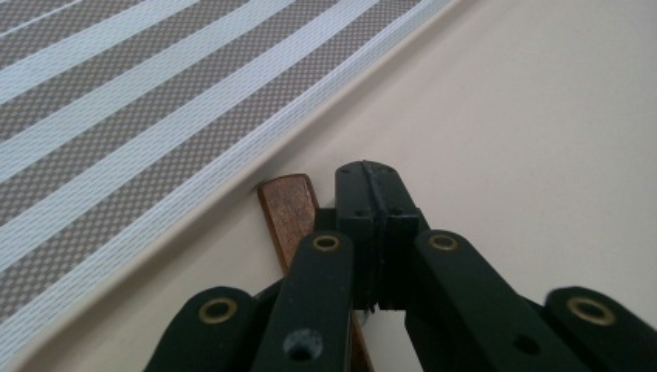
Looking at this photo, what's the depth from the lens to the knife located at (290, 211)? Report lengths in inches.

Looks like 3.7 in.

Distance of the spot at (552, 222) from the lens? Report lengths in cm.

It's 12.7 cm away.

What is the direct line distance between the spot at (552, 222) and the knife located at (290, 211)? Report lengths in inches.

It's about 4.0 in.

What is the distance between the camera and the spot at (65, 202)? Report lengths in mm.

Roughly 100 mm from the viewpoint.

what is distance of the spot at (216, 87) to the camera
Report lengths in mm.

Maybe 122 mm.

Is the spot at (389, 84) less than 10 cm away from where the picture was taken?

Nope.

